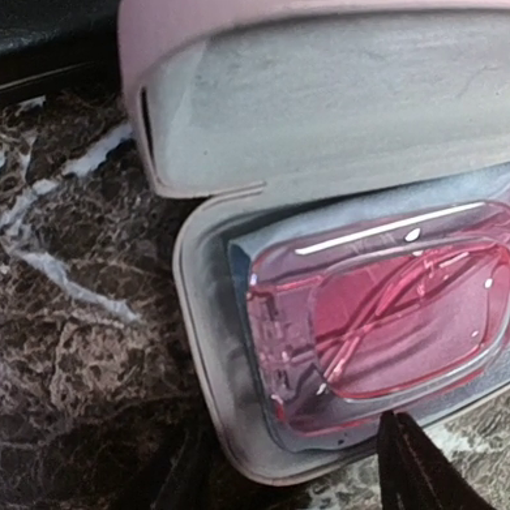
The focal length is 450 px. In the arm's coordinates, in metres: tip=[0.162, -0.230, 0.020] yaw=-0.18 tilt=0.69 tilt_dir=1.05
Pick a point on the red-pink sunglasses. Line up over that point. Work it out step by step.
Red-pink sunglasses: pixel (440, 301)
Where the gripper would land: (295, 436)
Gap right in the image ≈ 0.032 m
Gap up in the image ≈ 0.030 m
Image right, in the arm's axes = (cos(yaw), sin(yaw)) = (cos(-0.18), sin(-0.18)) = (0.984, -0.179)
Image up, in the arm's axes = (-sin(yaw), cos(yaw)) = (0.179, 0.984)
Move = gap right * image right + gap up * image up = 0.032 * (0.984, -0.179) + 0.030 * (0.179, 0.984) = (0.037, 0.024) m
New position = tip + move = (0.162, -0.230) + (0.037, 0.024) = (0.199, -0.206) m
Length of the move = sqrt(0.037^2 + 0.024^2) = 0.044 m
Already lined up (within 0.02 m)? 0.044 >= 0.02, so no
